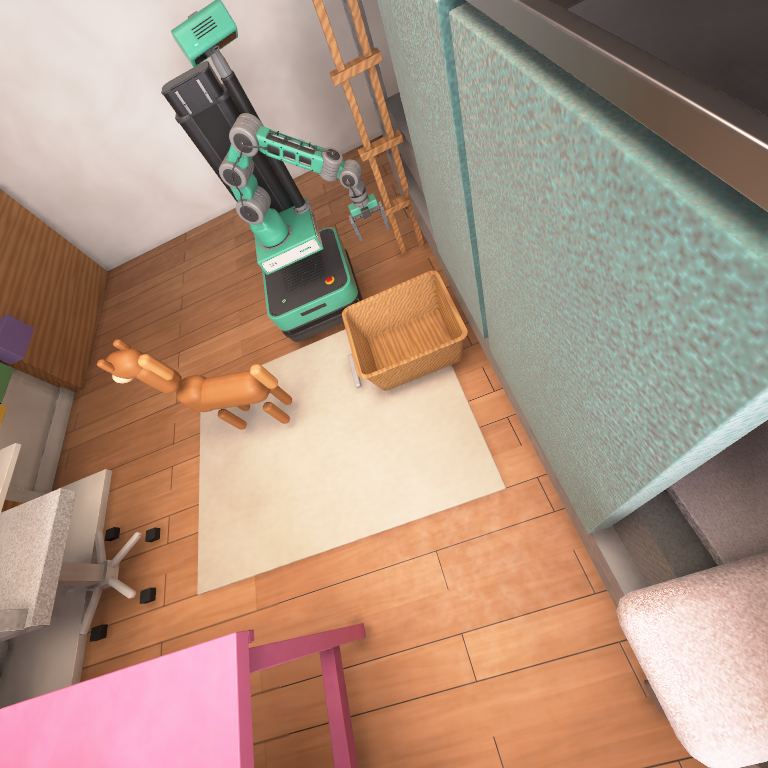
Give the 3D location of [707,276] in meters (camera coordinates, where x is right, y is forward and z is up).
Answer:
(0.237, 0.272, 0.079)

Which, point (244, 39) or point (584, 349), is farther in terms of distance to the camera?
point (244, 39)

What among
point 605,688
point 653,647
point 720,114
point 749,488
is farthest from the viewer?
point 605,688

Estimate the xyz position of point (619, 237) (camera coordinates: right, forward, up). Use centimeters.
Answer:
(22.4, 35.4, 13.9)

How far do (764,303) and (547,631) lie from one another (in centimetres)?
127.3

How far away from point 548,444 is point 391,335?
1.058 metres

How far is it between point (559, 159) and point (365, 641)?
1.482 meters

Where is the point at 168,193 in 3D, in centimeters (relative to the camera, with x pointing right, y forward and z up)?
(-161.1, 278.4, 142.4)

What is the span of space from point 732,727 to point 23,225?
3880 mm

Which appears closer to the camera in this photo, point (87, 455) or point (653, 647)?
point (653, 647)

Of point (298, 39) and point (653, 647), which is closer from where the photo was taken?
point (653, 647)

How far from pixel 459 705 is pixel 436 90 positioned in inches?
64.03

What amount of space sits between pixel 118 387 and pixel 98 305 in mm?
957

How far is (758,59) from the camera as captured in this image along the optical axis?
1.155 metres

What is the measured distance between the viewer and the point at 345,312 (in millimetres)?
1750

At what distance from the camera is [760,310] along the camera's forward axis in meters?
0.242

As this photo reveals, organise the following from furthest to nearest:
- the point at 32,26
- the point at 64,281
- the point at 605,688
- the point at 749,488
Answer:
1. the point at 64,281
2. the point at 32,26
3. the point at 605,688
4. the point at 749,488

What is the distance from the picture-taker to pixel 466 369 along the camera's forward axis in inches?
66.19

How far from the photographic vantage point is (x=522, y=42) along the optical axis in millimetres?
430

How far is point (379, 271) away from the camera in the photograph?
214.7cm

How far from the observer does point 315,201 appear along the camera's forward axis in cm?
268.3

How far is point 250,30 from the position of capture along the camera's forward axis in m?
2.186

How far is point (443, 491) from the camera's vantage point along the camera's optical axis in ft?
4.752
